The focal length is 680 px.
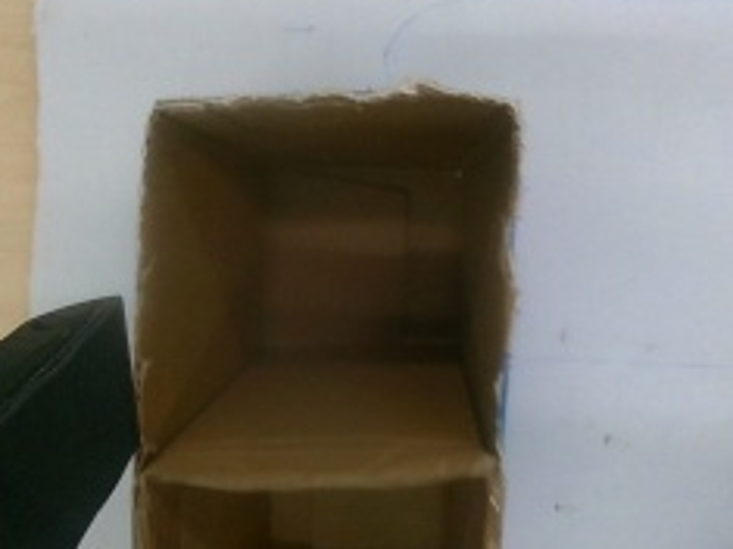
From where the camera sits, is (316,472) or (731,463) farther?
(731,463)

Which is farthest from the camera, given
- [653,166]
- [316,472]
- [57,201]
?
[57,201]

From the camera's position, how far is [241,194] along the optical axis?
286 mm

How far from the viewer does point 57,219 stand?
352mm

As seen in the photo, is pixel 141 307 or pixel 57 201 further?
pixel 57 201

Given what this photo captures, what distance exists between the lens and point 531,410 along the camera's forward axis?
327mm

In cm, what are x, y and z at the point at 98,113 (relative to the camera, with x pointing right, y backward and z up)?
(-13.7, -34.6, 8.2)

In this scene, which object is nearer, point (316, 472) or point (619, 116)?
point (316, 472)

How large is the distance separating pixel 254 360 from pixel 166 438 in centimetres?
10.8

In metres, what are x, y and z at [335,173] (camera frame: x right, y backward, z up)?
(-0.015, -0.318, 0.047)

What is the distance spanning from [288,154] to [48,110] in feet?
0.522

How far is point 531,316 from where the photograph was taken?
32.5 cm

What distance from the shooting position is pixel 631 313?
0.321 m

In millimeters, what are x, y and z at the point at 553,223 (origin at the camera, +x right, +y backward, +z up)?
(89, -323, 25)

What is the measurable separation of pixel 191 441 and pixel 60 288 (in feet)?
0.640

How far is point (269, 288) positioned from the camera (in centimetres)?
32.5

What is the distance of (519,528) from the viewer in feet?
1.082

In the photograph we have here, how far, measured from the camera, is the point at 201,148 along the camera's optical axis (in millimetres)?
225

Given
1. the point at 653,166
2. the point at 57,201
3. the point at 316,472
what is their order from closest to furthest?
the point at 316,472, the point at 653,166, the point at 57,201

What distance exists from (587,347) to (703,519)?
10.0 cm

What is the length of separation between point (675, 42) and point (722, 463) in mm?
201

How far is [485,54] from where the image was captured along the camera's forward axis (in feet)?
1.053

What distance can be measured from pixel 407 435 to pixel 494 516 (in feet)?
0.119
